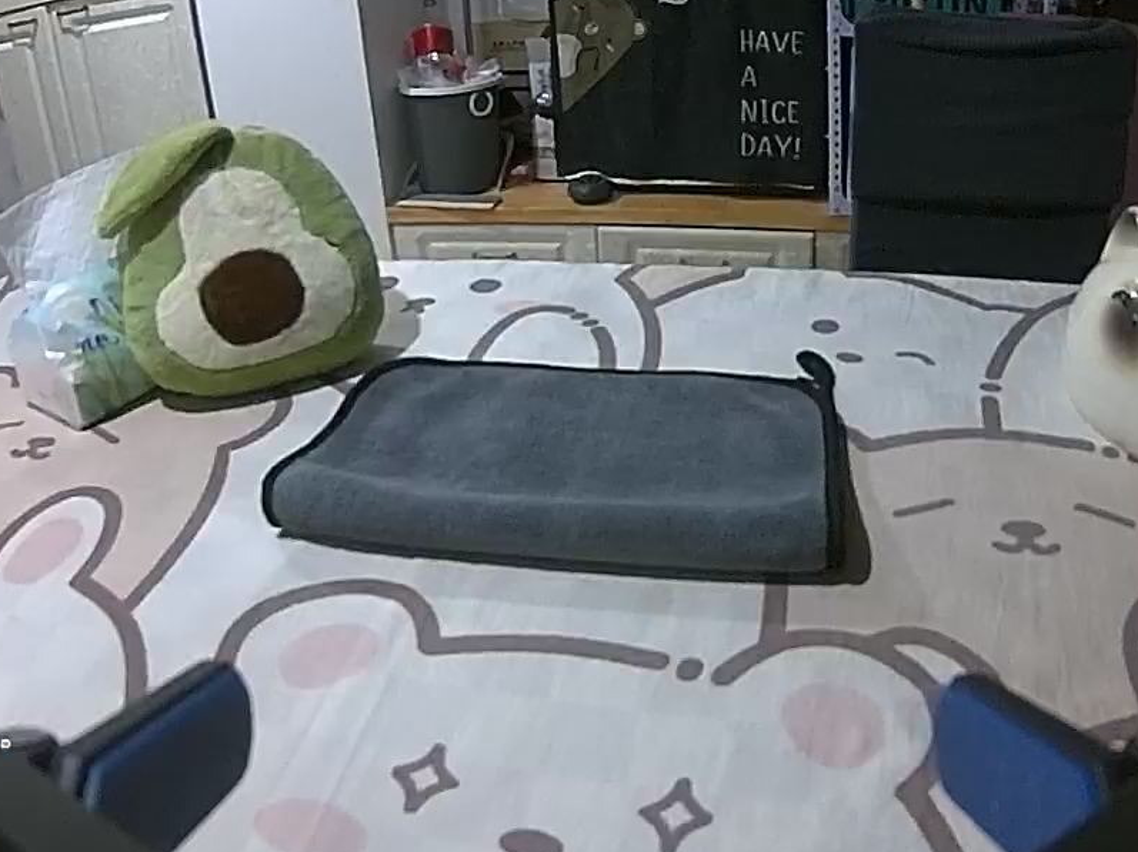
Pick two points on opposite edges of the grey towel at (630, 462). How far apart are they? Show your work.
Physical span ≈ 29.8 cm
Edge pixels: (289, 458), (842, 466)
Apparent span = √((842 − 289)² + (466 − 458)²) = 553 px
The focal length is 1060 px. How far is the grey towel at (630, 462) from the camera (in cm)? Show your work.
Distance = focal length × physical span / apparent span = 1060 × 29.8 / 553 = 57.1 cm
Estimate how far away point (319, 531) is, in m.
0.539
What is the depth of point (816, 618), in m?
0.476
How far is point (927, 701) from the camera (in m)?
0.425
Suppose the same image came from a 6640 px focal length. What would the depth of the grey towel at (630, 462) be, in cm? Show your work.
Distance = focal length × physical span / apparent span = 6640 × 29.8 / 553 = 357.8 cm
